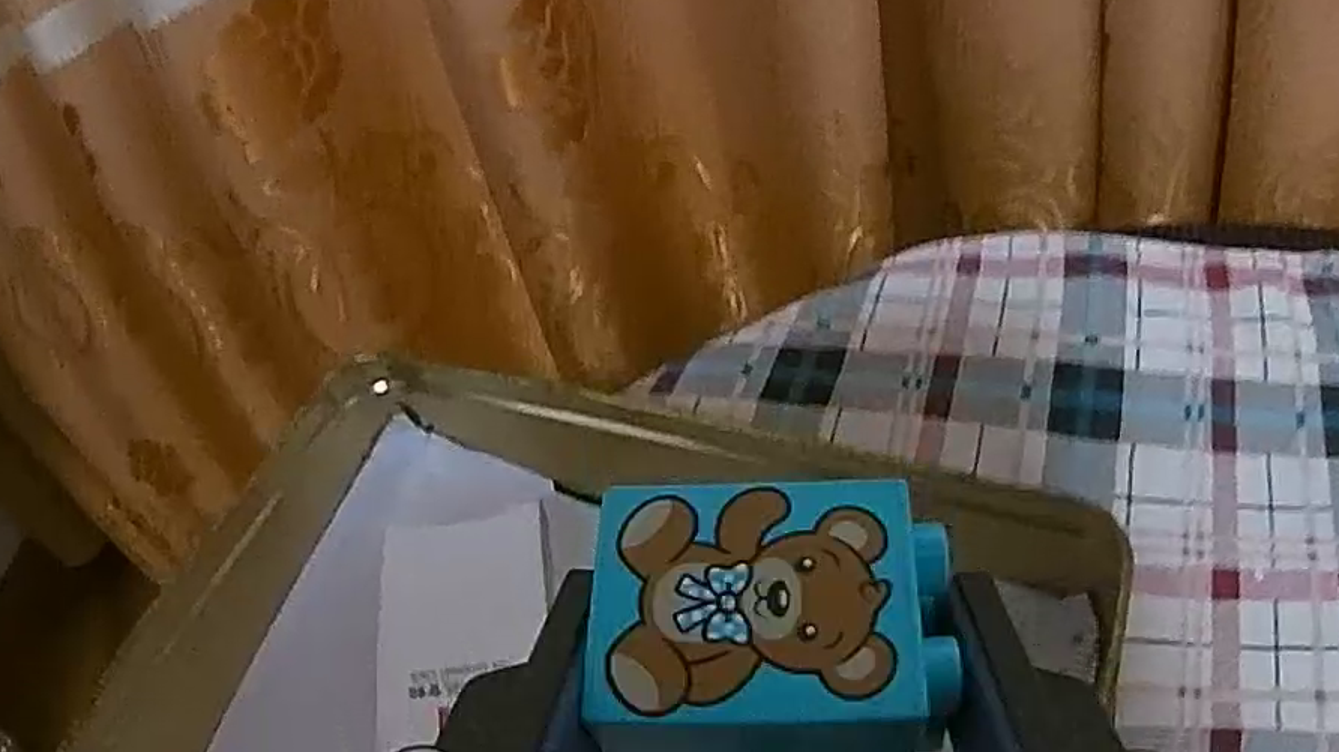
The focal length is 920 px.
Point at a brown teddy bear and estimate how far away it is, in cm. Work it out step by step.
Location: (731, 607)
Edge pixels: (640, 607), (888, 585)
Size in pixels = sqrt((888 - 640)^2 + (607 - 585)^2) = 249 px
Actual size: about 2.8 cm
Distance from the camera = focal length * actual size / size in pixels = 920 * 2.8 / 249 = 10.3 cm
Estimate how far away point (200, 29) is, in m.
0.379
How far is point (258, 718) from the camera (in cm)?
19.1
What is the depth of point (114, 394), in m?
0.680
